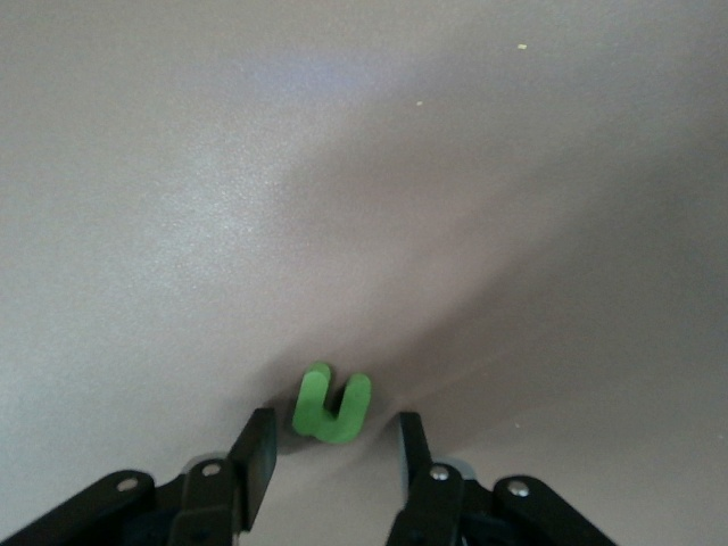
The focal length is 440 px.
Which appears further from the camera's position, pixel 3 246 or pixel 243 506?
pixel 3 246

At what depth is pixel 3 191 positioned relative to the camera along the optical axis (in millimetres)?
148

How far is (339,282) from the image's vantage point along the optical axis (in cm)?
14.7

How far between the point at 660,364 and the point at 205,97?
17.2cm

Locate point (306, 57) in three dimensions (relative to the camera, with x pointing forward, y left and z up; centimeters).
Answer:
(13.4, 1.8, 6.7)

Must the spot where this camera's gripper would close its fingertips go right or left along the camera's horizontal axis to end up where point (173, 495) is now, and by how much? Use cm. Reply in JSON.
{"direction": "left", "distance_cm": 3.9}

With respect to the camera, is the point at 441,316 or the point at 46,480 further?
the point at 46,480

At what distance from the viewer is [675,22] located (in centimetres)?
12.6

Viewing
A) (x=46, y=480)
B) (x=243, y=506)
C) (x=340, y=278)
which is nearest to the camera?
(x=243, y=506)

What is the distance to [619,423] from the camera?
5.93 inches

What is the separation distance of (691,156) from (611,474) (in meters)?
0.110

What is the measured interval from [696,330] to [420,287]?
0.092 m

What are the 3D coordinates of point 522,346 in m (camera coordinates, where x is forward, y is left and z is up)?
(0.147, -0.052, -0.024)

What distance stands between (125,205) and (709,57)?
0.610 feet

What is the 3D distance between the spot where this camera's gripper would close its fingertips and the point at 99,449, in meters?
0.091

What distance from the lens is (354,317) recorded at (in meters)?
0.149

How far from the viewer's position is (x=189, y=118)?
0.140m

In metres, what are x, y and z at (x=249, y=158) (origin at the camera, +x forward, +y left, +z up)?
(0.141, 0.038, 0.037)

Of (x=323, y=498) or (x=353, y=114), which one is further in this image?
(x=323, y=498)

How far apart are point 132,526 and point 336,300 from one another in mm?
81

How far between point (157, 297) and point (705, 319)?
18.3 cm

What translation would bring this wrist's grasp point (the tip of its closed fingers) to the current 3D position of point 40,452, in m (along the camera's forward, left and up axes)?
(0.003, 0.114, -0.008)

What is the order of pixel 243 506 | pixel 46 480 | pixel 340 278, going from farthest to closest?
pixel 46 480, pixel 340 278, pixel 243 506

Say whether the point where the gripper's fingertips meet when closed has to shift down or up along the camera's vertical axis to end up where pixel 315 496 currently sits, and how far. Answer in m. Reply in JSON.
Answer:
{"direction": "down", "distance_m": 0.023}

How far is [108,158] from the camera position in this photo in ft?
0.472

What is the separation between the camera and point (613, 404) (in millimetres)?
149

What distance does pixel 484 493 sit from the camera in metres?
0.114
